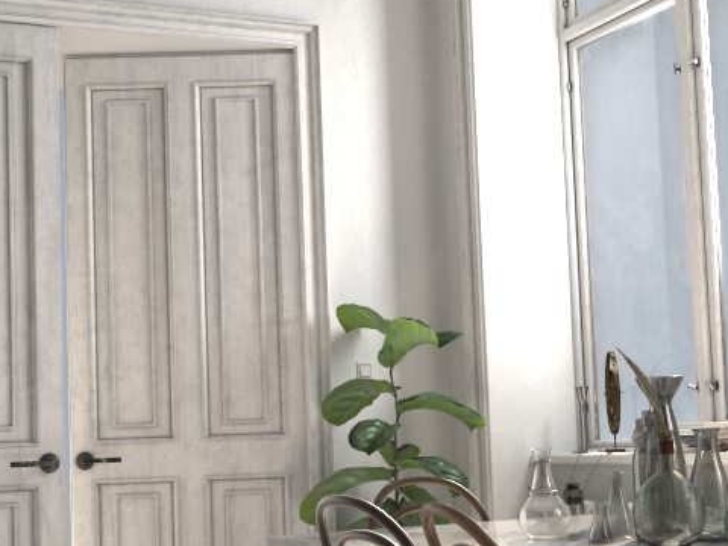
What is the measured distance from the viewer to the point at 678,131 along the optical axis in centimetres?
559

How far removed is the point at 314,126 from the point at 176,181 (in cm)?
67

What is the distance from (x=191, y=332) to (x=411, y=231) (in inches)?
44.7

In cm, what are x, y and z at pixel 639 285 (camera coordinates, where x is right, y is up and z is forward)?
(119, -6, 580)

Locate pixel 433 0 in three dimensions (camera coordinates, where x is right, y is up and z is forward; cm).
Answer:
(33, 130, 649)

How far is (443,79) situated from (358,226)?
0.83 m

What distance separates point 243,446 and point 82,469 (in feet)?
2.34

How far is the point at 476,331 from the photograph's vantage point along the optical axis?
19.8 feet

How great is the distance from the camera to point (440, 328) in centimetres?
629

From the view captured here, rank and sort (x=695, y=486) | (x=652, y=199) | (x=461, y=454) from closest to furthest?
(x=695, y=486) < (x=652, y=199) < (x=461, y=454)

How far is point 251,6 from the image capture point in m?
6.09

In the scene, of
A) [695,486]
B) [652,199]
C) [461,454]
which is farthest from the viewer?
[461,454]

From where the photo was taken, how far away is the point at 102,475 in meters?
5.90

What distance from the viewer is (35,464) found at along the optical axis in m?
5.37

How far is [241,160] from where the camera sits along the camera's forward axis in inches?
241

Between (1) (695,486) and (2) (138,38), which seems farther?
(2) (138,38)

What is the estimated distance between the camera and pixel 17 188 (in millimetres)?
5581

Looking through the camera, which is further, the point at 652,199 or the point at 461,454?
the point at 461,454

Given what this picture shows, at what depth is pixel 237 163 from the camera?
20.1 ft

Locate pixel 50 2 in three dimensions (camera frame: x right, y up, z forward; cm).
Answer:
(-131, 113, 567)

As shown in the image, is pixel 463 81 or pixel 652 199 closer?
pixel 652 199

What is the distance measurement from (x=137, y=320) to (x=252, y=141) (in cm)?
96

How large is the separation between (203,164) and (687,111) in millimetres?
2135
